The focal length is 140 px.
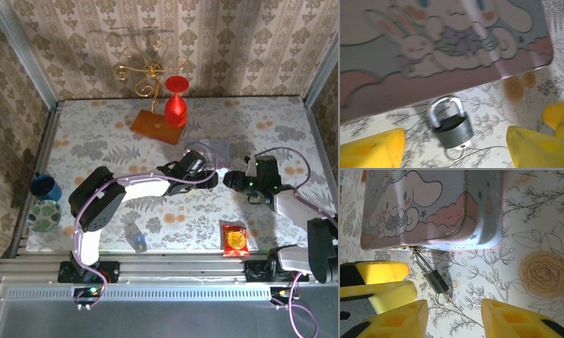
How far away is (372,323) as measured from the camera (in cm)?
6.2

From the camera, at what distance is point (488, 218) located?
10.5 cm

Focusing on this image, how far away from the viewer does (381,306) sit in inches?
3.61

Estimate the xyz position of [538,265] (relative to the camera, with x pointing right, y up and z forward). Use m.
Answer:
(0.074, -0.010, 0.118)

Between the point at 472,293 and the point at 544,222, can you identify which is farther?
the point at 472,293

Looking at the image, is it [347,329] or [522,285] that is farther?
[522,285]

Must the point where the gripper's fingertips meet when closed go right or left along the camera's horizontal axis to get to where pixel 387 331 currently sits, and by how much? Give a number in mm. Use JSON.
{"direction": "left", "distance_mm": 30}

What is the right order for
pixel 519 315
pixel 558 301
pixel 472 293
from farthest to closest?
pixel 472 293 → pixel 558 301 → pixel 519 315

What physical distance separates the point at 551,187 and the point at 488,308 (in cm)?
11.7

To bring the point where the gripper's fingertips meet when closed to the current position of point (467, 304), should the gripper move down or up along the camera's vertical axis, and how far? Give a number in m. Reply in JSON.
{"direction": "down", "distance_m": 0.023}

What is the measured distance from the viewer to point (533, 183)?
0.414ft

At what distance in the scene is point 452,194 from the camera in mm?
88

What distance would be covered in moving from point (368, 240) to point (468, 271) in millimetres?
129

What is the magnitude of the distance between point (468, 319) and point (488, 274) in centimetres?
5.9

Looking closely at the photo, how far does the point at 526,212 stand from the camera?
12.8 centimetres

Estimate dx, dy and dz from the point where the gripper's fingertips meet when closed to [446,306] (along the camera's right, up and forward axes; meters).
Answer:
(-0.010, -0.033, 0.085)

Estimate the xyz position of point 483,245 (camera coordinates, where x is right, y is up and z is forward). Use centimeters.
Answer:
(2.8, 0.8, 12.7)

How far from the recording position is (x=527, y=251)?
12.4cm

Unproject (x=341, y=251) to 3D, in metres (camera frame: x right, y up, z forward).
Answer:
(-0.433, 0.011, 0.526)

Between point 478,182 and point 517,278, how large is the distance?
3.56 inches

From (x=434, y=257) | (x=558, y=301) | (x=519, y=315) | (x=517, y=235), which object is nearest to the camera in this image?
(x=519, y=315)

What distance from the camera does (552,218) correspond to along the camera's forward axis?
11.5 cm

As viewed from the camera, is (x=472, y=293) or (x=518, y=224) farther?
(x=472, y=293)

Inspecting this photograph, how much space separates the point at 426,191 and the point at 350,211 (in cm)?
54.3

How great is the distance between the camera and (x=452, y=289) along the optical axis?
0.571 ft

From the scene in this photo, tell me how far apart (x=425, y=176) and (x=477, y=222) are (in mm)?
57

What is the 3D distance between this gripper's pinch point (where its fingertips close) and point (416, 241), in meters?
0.056
